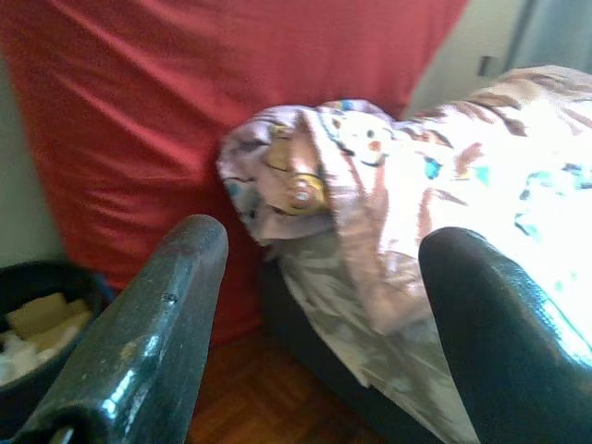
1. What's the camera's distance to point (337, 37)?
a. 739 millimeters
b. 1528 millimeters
a
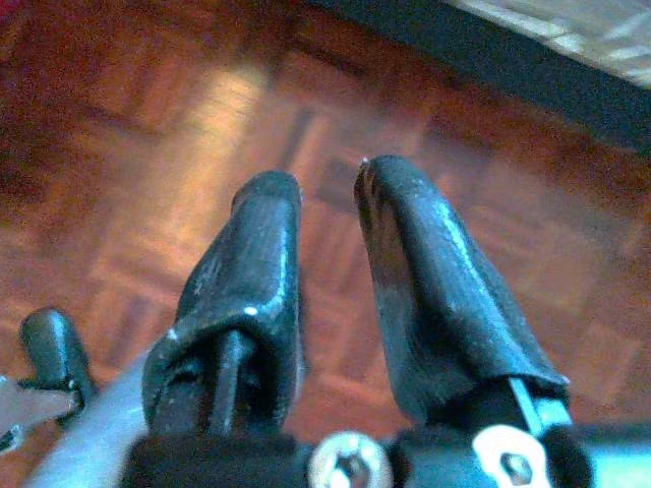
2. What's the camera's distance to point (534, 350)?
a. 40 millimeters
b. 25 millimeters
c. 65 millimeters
c
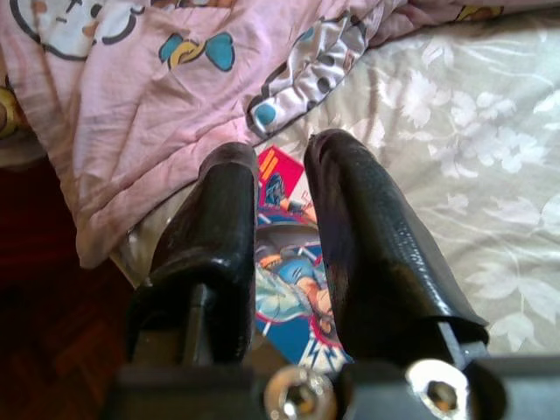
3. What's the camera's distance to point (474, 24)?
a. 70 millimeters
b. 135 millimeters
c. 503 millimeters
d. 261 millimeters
c
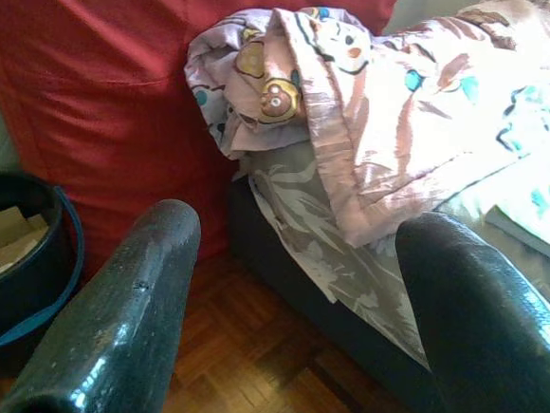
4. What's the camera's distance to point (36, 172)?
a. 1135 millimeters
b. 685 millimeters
b
